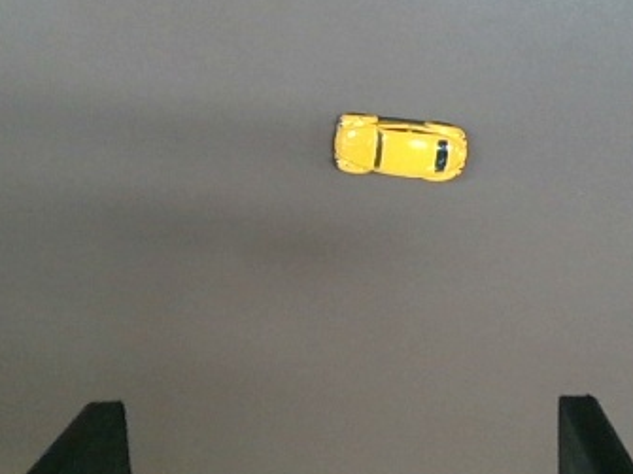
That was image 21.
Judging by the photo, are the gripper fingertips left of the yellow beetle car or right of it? Left
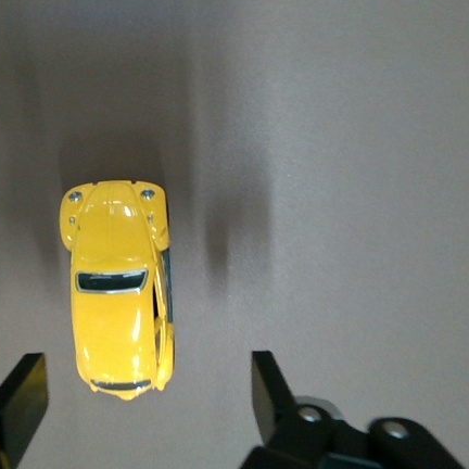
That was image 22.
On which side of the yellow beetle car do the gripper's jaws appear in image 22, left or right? Right
